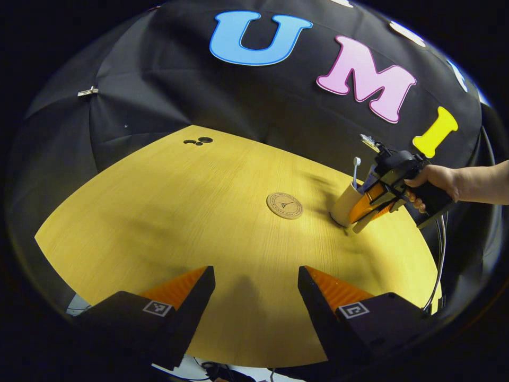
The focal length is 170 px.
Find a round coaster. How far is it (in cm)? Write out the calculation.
Position in the image: (283, 203)
Opposite edges: (267, 199), (302, 211)
Size in the image = √((302 − 267)² + (211 − 199)²) = 37 px
True size ≈ 8.9 cm
Distance = focal length × true size ÷ size in the image = 170 × 8.9 ÷ 37 = 40.9 cm
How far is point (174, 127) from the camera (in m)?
0.59
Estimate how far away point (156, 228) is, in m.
0.24
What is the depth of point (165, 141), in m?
0.47
